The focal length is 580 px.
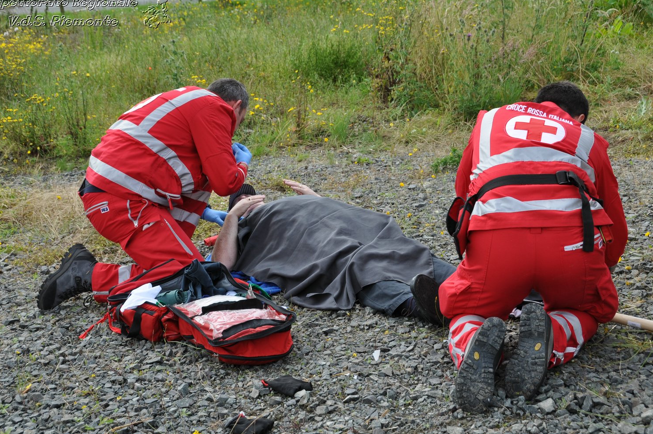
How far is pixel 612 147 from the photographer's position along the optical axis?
5.62 metres

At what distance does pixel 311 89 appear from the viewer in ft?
25.3

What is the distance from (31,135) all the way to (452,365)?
5.96 meters

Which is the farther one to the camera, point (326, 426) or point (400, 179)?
point (400, 179)

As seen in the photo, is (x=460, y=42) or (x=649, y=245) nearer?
(x=649, y=245)

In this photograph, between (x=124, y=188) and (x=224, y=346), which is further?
(x=124, y=188)

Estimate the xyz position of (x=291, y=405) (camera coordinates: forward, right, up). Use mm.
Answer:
(2518, -154, -822)

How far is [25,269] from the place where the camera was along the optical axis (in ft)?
14.1

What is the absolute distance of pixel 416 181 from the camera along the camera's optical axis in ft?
17.7

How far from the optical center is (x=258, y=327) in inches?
111

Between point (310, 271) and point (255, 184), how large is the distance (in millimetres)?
2220

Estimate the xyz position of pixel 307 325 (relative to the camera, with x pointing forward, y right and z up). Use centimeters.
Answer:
(330, -11, -62)

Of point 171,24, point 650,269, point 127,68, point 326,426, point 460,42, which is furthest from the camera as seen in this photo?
point 171,24

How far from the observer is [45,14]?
11363 mm

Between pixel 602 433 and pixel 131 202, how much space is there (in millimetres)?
2783

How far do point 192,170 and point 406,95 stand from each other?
13.6 feet

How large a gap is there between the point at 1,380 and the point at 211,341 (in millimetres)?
1058

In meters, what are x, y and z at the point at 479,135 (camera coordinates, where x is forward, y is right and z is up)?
(2.74, 0.73, 0.39)

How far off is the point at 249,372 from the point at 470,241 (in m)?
1.23

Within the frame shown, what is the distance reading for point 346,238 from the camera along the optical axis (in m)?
3.66

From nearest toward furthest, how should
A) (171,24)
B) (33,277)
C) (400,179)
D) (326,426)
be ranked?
(326,426) → (33,277) → (400,179) → (171,24)

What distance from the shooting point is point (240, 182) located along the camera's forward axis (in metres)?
3.74

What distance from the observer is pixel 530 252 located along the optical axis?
93.7 inches
